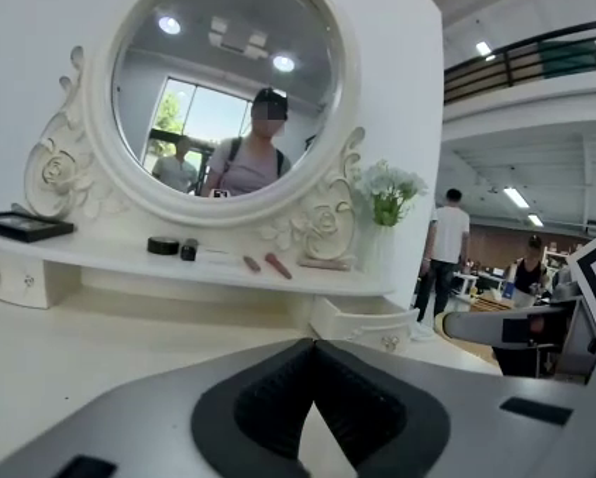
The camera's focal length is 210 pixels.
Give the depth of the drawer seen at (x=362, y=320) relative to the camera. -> 10.2in
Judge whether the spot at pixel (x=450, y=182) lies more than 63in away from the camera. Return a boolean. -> true
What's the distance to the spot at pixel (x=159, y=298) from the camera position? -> 12.9in
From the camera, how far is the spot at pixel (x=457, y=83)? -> 83.1in
